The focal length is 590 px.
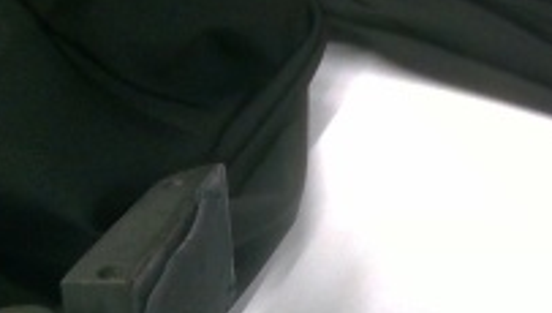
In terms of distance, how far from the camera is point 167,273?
76mm

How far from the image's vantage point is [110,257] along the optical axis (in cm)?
7.4

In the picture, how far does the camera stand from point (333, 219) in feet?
0.540

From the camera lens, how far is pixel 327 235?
0.162 metres
